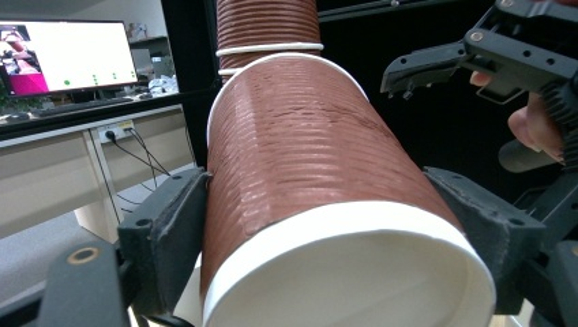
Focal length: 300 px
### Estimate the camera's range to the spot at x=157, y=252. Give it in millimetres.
Roughly 67 mm.

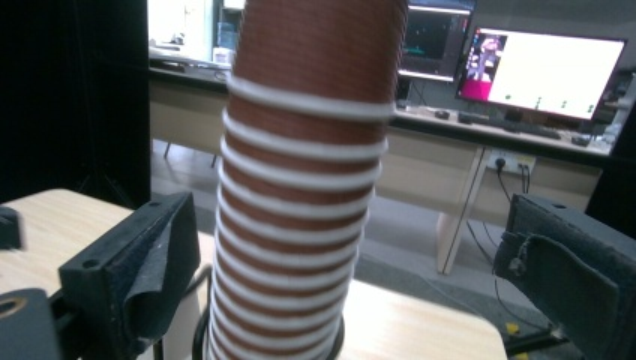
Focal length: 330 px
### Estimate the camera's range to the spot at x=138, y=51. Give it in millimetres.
Roughly 1206 mm.

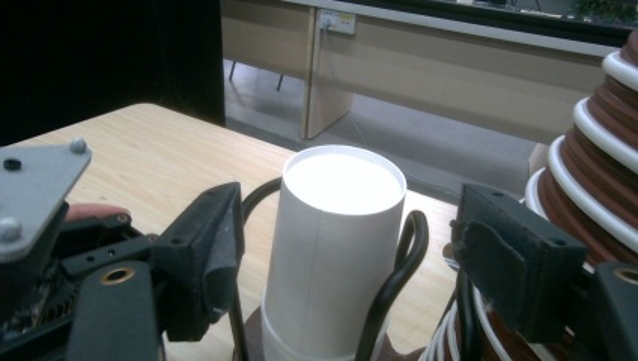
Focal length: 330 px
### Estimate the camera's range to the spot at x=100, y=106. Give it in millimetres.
Roughly 1163 mm.

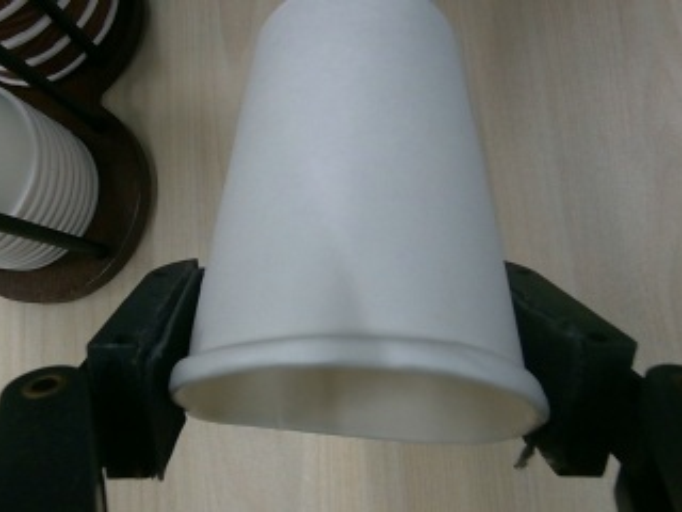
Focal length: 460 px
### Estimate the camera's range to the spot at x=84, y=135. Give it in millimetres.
Roughly 219 mm.

